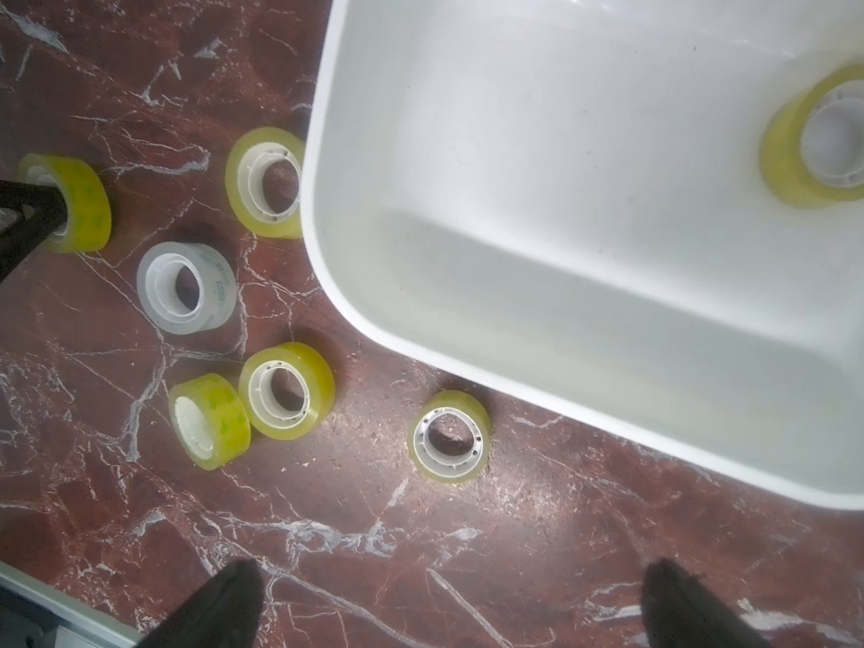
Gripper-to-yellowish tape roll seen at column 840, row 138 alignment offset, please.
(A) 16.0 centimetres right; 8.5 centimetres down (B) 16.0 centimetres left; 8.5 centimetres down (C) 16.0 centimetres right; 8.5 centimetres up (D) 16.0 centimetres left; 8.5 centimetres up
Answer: C
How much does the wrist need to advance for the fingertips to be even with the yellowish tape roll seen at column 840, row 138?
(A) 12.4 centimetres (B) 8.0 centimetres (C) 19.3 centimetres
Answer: A
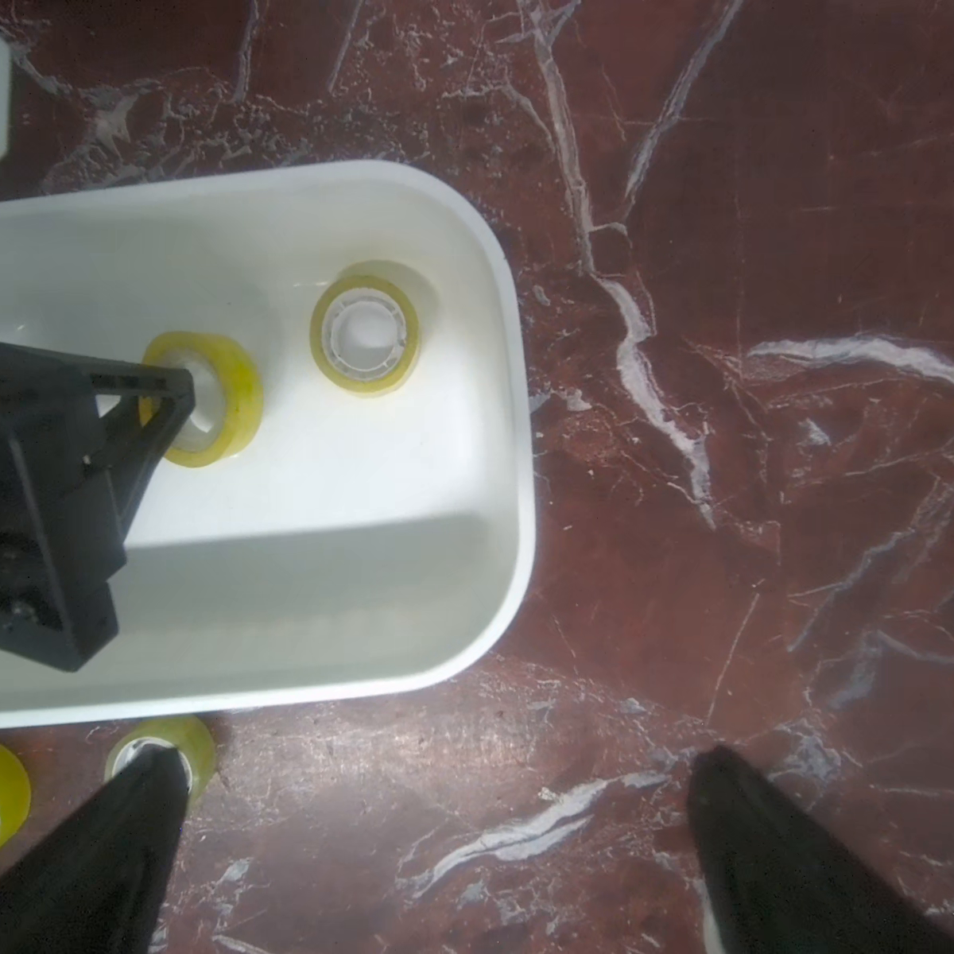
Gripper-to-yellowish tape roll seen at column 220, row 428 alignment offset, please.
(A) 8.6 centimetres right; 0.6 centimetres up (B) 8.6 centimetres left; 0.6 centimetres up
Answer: B
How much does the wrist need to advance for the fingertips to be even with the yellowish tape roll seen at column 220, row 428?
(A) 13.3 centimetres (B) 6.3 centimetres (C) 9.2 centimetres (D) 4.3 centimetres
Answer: A
